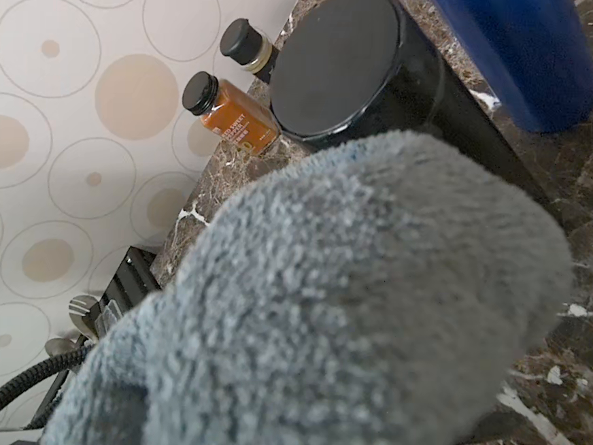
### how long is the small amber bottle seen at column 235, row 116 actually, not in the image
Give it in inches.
My estimate is 4.4 in.

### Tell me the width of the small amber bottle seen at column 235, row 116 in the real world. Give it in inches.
About 2.0 in, judging by the image.

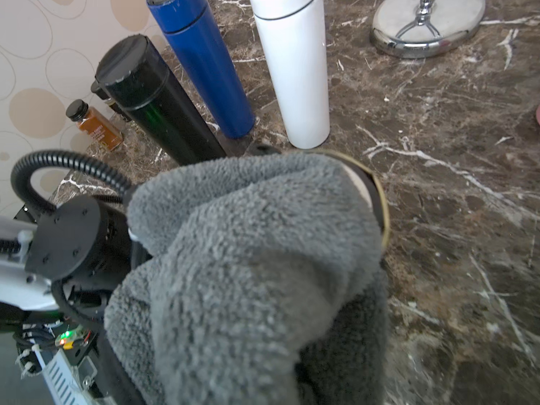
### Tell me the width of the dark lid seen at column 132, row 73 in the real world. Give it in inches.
About 2.3 in, judging by the image.

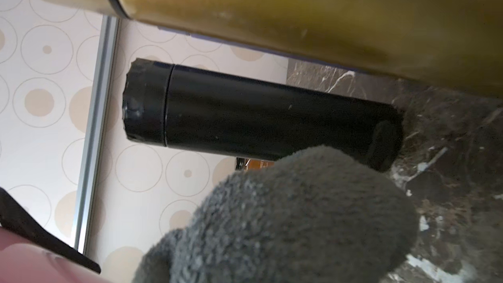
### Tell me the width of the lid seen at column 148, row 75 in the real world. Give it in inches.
About 1.2 in, judging by the image.

